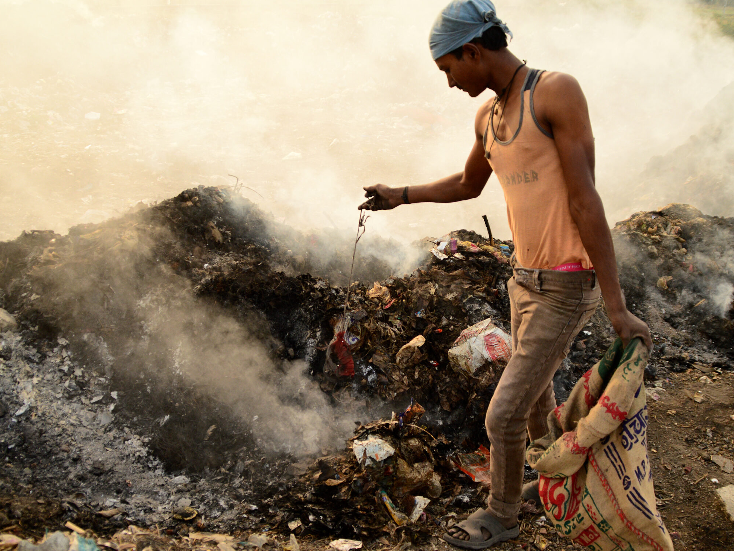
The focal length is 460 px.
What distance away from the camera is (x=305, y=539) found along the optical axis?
228 centimetres

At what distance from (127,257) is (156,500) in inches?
67.5

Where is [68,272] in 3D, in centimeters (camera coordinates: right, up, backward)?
(-207, 2, -328)

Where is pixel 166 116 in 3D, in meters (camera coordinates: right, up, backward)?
(-4.81, 3.83, -11.35)

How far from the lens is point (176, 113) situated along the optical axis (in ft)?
37.8

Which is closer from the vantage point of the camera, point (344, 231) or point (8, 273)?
point (8, 273)

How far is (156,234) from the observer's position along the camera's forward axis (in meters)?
3.69

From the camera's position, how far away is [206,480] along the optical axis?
270cm

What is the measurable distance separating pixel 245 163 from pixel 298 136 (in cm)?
203

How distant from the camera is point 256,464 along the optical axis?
9.16 feet

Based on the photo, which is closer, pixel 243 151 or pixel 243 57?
pixel 243 151

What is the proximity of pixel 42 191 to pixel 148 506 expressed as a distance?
725cm

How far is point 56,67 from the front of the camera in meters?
11.4

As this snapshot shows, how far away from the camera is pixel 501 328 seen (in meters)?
3.35

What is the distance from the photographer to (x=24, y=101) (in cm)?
1021

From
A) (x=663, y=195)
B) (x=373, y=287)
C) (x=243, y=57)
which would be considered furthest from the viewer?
(x=243, y=57)

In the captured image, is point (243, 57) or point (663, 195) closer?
point (663, 195)

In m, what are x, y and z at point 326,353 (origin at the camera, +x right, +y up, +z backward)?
(-0.29, -0.57, -3.38)

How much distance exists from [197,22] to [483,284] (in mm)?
14347

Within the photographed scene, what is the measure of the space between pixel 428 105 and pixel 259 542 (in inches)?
514

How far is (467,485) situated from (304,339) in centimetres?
155

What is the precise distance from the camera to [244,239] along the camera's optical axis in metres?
4.29

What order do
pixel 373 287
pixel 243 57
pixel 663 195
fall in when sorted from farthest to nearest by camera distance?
pixel 243 57, pixel 663 195, pixel 373 287
